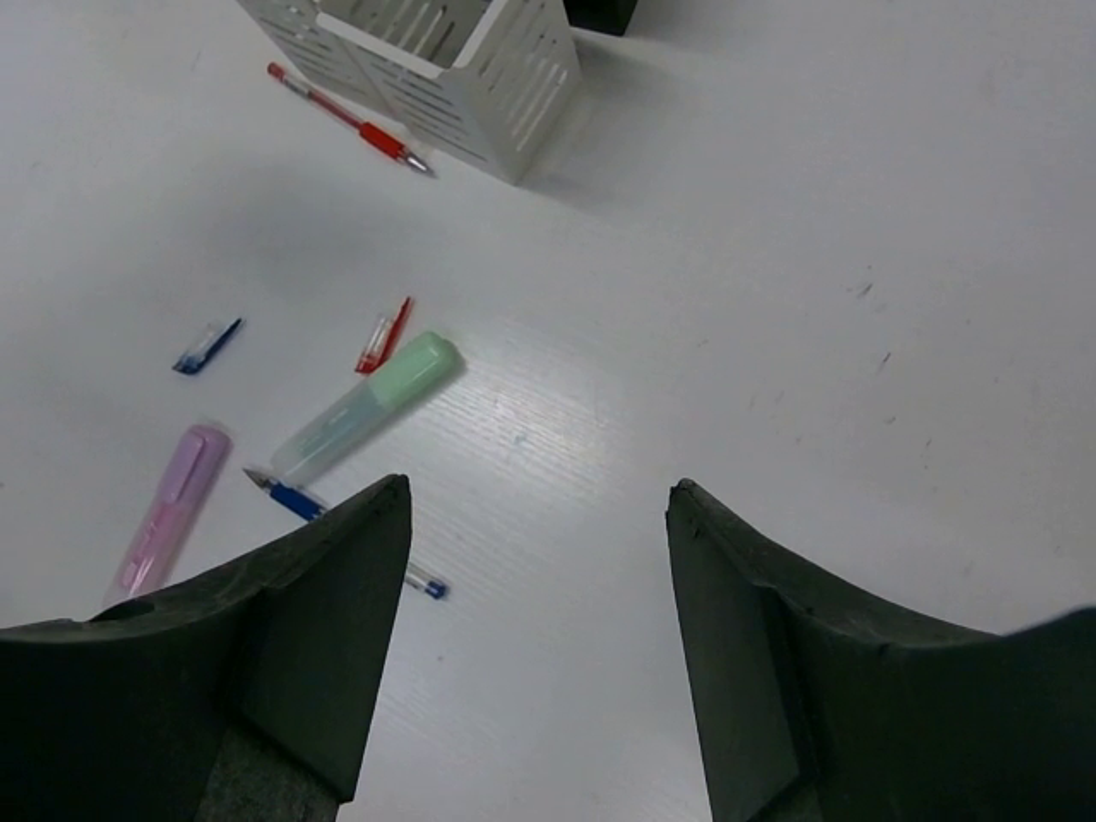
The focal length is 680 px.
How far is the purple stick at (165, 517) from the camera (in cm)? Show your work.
Actual size ~ 2.5 cm
Endpoints: (149, 510), (191, 529)
Apparent size = sqrt((191 - 149)**2 + (529 - 510)**2) = 46 px
Depth = focal length * actual size / apparent size = 680 * 2.5 / 46 = 37.0 cm
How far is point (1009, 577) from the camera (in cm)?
29.9
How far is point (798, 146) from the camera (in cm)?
34.8
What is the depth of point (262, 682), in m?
0.078
